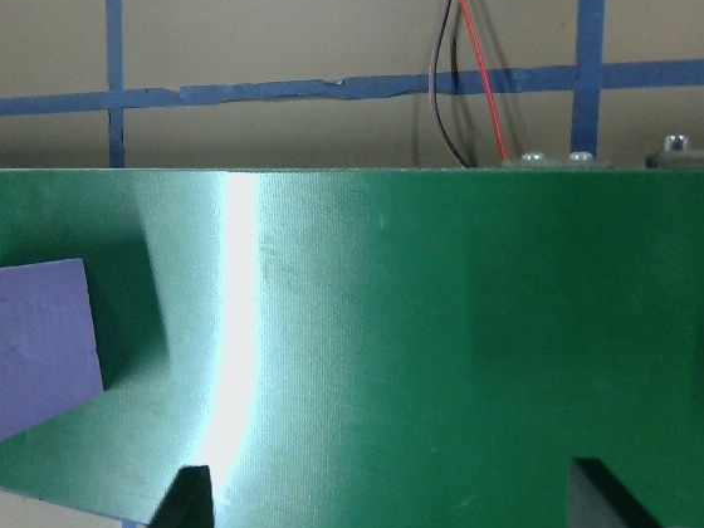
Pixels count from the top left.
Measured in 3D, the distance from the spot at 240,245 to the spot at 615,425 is 141 mm.
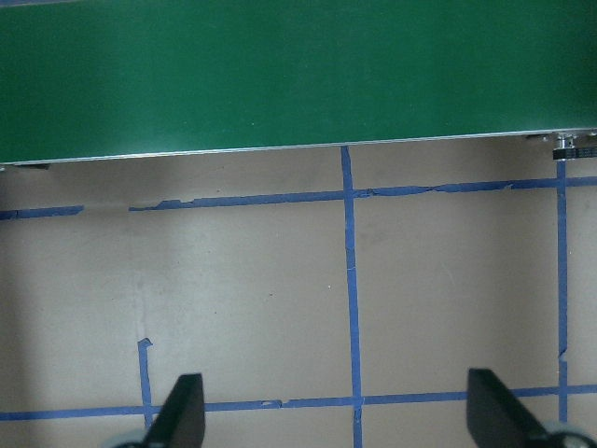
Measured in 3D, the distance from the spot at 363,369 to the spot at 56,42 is 466 mm.
